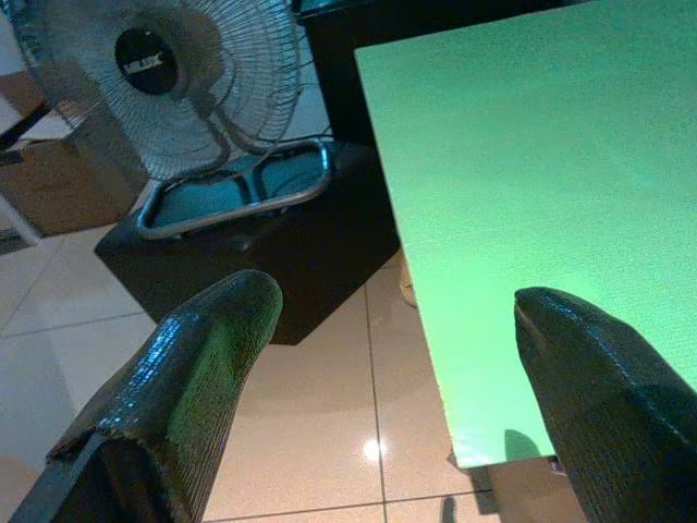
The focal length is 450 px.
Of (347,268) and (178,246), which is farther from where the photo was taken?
(347,268)

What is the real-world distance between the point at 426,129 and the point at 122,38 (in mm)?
488

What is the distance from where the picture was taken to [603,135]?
1.219 feet

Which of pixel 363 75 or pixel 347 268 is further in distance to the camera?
pixel 347 268

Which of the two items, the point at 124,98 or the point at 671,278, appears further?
the point at 124,98

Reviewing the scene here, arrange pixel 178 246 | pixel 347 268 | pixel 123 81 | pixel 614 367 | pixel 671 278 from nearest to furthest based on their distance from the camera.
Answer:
pixel 614 367
pixel 671 278
pixel 123 81
pixel 178 246
pixel 347 268

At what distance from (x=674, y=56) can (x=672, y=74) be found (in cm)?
4.3

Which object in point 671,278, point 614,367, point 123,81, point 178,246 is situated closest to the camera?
point 614,367

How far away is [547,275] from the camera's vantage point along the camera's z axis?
278mm

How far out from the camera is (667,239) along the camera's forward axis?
11.01 inches

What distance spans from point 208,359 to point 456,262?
0.25 metres

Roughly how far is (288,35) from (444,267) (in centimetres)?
53.5

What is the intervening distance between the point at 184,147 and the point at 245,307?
2.689 feet

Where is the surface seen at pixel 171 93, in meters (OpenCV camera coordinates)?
(-0.276, -0.263, 0.678)

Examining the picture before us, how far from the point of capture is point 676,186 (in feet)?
1.02

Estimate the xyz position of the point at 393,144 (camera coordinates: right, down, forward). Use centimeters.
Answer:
(4.1, -11.4, 42.3)

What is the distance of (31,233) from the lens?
4.660 feet

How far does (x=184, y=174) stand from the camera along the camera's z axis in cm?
87.9

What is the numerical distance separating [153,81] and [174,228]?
26.4 cm

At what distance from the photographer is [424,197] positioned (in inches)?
14.07

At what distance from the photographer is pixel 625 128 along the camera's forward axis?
373 millimetres

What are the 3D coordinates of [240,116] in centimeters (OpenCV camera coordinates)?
(-20.0, -26.6, 79.5)

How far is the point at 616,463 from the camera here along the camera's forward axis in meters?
0.07
